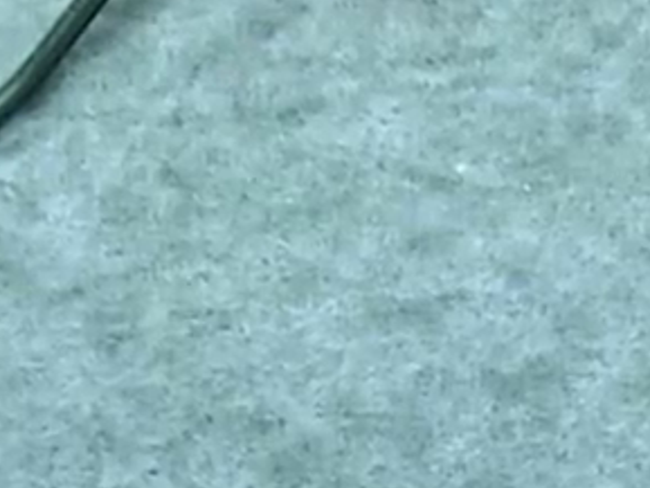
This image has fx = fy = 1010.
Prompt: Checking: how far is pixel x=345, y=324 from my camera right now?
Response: 16.4 centimeters

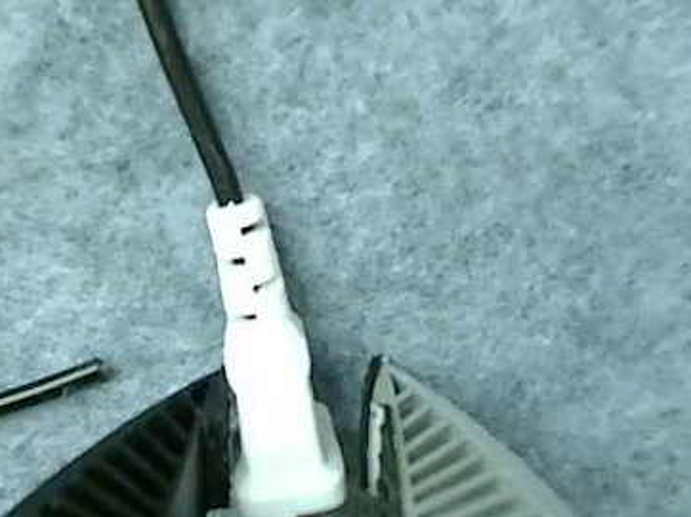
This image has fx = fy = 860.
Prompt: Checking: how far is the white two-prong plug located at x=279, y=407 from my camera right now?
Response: 11.4 centimeters

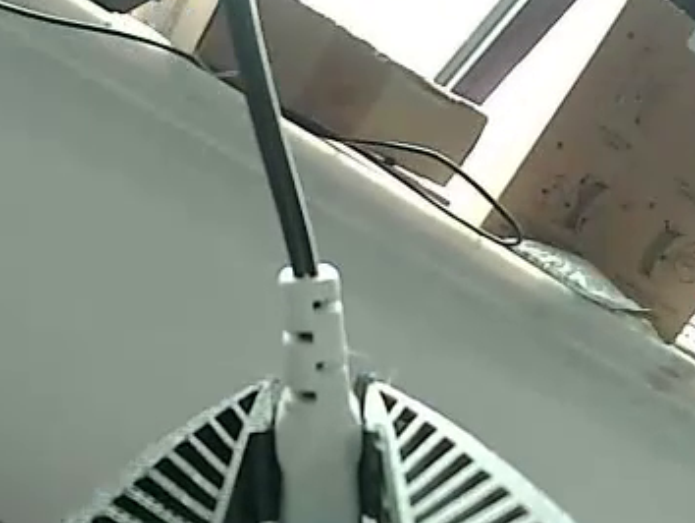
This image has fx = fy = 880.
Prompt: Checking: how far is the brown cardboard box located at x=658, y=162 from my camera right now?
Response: 60.6 centimeters

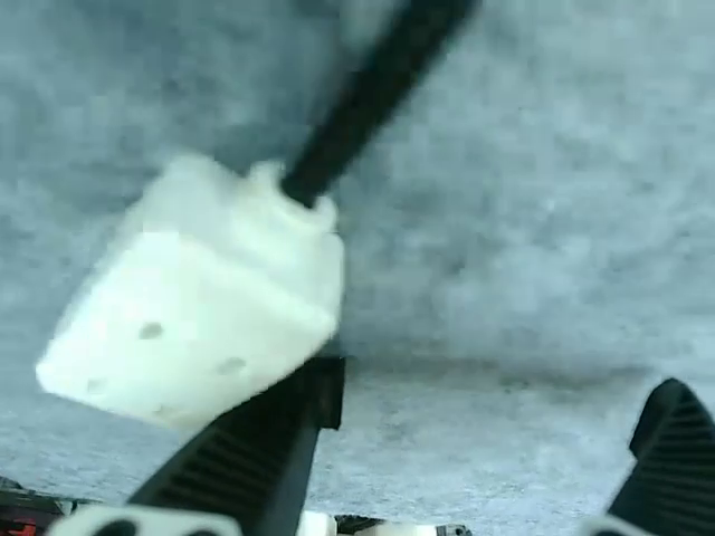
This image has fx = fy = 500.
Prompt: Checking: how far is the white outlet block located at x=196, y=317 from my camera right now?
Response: 6.8 centimeters

